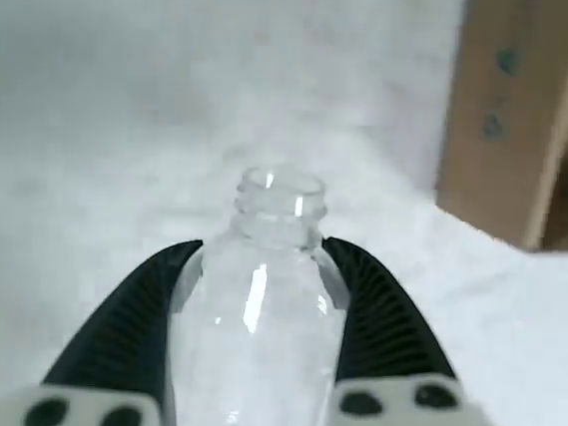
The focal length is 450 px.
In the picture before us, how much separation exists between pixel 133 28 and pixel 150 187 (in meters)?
0.060

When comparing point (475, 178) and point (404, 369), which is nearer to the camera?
point (404, 369)

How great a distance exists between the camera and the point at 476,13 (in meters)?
0.182

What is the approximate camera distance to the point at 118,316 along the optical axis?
0.099 m

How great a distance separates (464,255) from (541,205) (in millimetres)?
66

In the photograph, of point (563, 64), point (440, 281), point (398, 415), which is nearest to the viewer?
point (398, 415)

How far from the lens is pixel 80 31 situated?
0.531ft

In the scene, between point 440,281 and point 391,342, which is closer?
point 391,342

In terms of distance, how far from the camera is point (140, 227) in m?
0.186

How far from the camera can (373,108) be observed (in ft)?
0.623

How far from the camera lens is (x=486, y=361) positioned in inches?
9.52

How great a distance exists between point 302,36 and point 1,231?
0.141m

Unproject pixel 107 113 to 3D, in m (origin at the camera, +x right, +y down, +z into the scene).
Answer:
(-0.068, -0.038, 0.172)

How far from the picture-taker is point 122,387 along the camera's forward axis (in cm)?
8.3

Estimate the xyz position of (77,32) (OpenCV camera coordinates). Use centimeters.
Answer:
(-7.5, -6.5, 16.2)

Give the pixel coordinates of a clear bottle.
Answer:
(256, 336)

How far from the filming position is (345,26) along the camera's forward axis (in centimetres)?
17.8

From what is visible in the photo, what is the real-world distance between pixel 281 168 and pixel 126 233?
7.0cm
